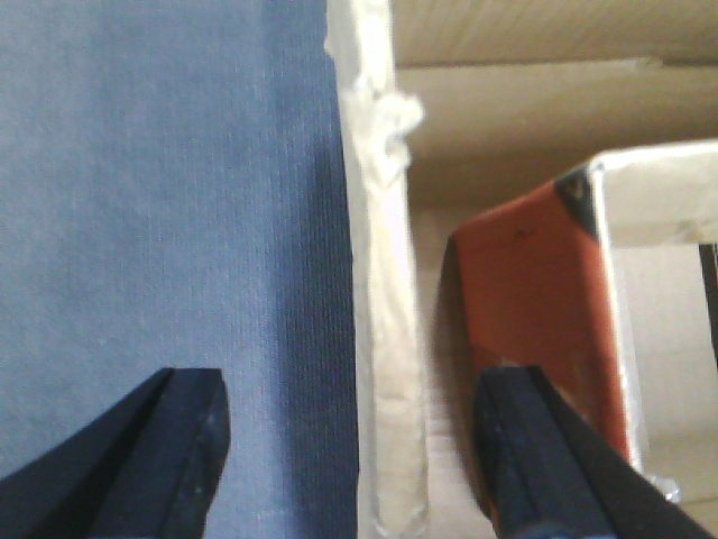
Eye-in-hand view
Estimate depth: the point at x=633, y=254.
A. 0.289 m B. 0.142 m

A

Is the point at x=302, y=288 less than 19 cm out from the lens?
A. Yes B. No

B

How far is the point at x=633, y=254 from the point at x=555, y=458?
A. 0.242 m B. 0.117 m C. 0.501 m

A

